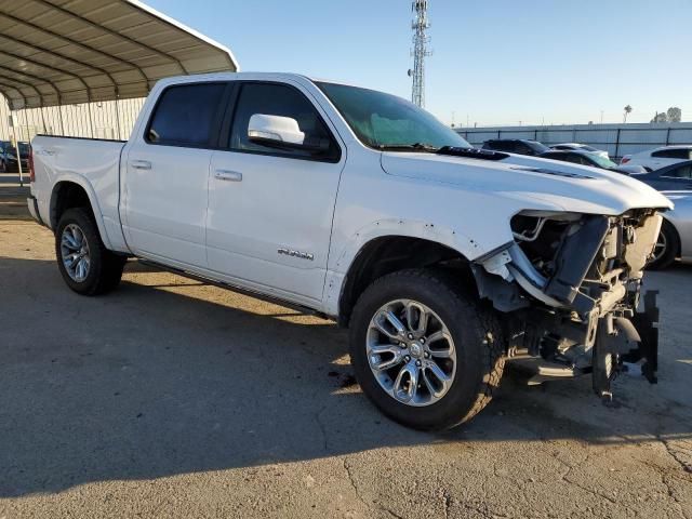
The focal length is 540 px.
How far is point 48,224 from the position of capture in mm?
5895

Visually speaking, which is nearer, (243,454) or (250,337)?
(243,454)

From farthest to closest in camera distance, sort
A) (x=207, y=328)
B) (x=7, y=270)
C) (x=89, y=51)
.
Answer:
(x=89, y=51) > (x=7, y=270) > (x=207, y=328)

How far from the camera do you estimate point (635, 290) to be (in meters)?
3.36

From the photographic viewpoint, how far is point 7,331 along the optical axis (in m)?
4.54

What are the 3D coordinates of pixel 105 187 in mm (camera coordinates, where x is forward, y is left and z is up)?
(5020, 2254, 674)

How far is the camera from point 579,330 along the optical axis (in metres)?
2.88

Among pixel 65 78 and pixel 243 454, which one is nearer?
pixel 243 454

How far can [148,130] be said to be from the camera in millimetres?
4754

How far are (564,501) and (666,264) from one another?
6.13m

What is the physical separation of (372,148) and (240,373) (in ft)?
6.04

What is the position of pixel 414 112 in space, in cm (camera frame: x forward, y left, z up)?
(443, -57, 121)

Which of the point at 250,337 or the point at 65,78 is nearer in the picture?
the point at 250,337

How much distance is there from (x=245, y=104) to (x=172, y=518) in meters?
2.87

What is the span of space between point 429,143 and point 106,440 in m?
2.89

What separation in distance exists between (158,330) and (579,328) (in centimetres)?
342

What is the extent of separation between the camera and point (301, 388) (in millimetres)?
3650

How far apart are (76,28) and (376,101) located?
9.47 m

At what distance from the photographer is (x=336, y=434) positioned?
10.1ft

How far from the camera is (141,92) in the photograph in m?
15.0

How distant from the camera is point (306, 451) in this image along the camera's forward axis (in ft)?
9.55

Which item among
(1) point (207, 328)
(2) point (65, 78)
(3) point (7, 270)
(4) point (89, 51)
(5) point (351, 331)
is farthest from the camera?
(2) point (65, 78)

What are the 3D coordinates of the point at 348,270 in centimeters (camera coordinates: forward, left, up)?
(335, -2, -7)
